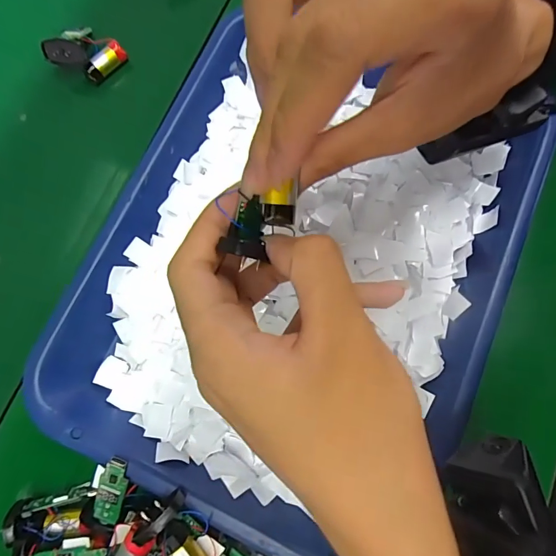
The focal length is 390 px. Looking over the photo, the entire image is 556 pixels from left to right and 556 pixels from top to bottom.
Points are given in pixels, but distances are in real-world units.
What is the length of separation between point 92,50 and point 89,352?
0.254m

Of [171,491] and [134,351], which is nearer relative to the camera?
[171,491]

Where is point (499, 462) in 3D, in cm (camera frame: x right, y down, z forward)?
(9.0, 7.5, 15.8)

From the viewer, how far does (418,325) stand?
247 mm

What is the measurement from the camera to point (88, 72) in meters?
0.324

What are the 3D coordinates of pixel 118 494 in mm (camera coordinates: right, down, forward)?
(-90, 122, 220)

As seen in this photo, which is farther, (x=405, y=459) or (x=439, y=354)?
(x=439, y=354)

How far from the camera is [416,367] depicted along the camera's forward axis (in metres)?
0.237

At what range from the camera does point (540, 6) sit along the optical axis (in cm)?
16.2

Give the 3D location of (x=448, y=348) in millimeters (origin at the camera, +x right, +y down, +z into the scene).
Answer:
(102, 42, 234)

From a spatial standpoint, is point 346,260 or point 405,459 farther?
point 346,260

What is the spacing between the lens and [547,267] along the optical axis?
0.319 metres

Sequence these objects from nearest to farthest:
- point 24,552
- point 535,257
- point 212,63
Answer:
point 24,552, point 212,63, point 535,257

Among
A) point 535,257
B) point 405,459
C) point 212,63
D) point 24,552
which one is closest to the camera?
point 405,459

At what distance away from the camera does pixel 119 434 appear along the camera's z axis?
9.32 inches

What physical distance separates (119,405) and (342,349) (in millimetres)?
188

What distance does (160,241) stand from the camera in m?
0.274

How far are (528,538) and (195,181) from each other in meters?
0.269

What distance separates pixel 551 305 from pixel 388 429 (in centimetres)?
27.5

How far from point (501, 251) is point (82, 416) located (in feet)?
0.903

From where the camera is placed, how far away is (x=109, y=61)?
32.5cm

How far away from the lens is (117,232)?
26.1cm
